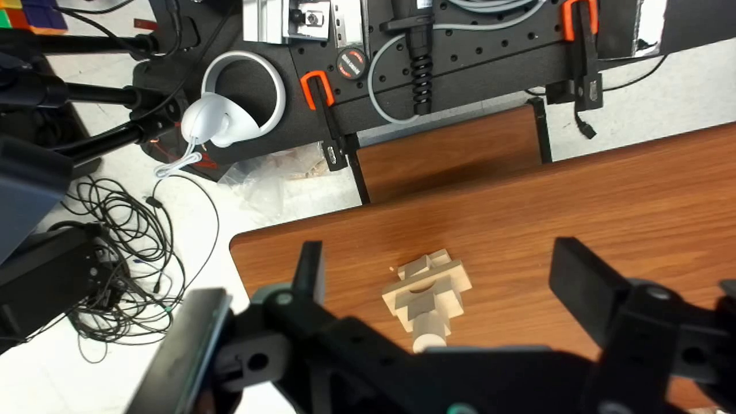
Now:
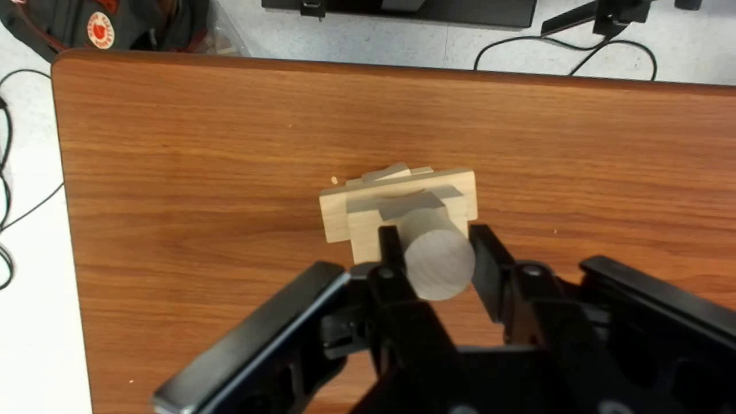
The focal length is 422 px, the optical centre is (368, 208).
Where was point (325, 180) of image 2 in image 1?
[386, 269]
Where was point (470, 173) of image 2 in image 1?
[460, 265]
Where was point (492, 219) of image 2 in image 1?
[494, 267]
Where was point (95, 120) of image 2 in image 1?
[257, 270]
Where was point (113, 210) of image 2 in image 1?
hidden
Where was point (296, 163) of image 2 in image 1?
[367, 265]
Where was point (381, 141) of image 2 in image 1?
[412, 242]
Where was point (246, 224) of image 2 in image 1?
[350, 303]
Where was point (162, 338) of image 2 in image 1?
hidden
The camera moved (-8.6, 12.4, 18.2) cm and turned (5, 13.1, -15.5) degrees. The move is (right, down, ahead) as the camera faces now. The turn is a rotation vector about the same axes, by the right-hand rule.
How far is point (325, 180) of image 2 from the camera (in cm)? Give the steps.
Same point in image 1: (386, 269)
Lens distortion: small
Without the rotation = (386, 269) rotated by (-5, -13.1, 15.5) degrees = (266, 298)
Shift in y = 298 - 180 = 118 px
Pixels from centre = 298 - 208 = 90 px
Depth = (focal length * move down - pixels from centre * move ahead) / shift = (422 * 12.4 - 90 * 18.2) / 118 = (5232.8 - 1638) / 118 = 3594.8 / 118 = 30.5 cm
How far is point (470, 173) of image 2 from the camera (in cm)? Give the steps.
Same point in image 1: (460, 265)
Lens distortion: small
Without the rotation = (460, 265) rotated by (-5, -13.1, 15.5) degrees = (341, 311)
Shift in y = 311 - 173 = 138 px
Pixels from centre = 311 - 208 = 103 px
Depth = (focal length * move down - pixels from centre * move ahead) / shift = (422 * 12.4 - 103 * 18.2) / 138 = (5232.8 - 1874.6) / 138 = 3358.2 / 138 = 24.3 cm
